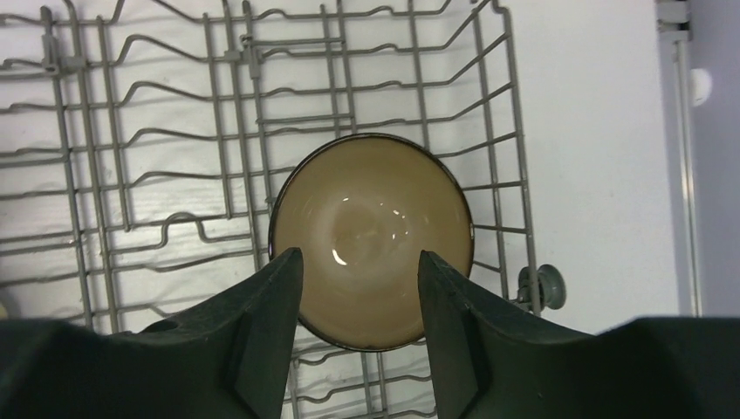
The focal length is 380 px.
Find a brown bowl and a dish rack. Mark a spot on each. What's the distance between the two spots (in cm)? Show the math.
Brown bowl: pixel (371, 205), depth ≈ 24.6 cm
Dish rack: pixel (147, 169), depth ≈ 26.9 cm
Offset in the image plane ≈ 16.1 cm
Depth offset = 26.9 − 24.6 = 2.3 cm
Total distance = √(offset in the image plane² + depth offset²) = √(16.1² + 2.3²) = 16.3 cm
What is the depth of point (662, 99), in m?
0.36
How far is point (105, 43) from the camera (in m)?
0.26
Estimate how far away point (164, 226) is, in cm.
27.1
